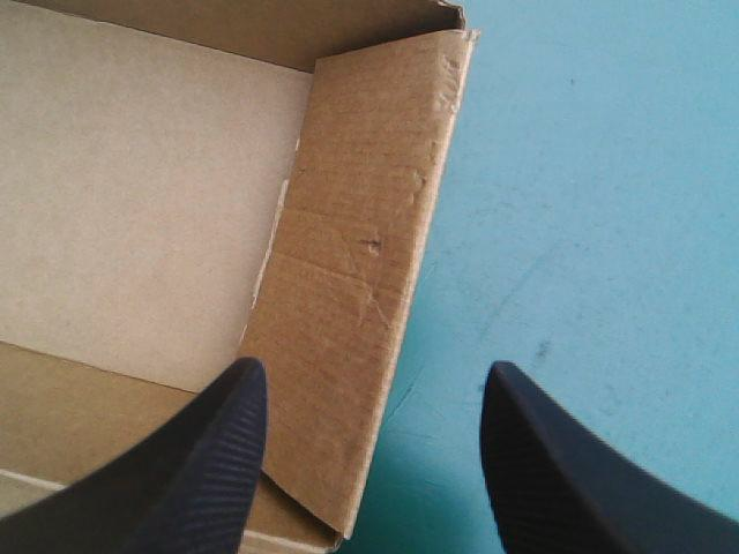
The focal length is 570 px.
the box at (180,241) distance from fingertips: 0.207 meters
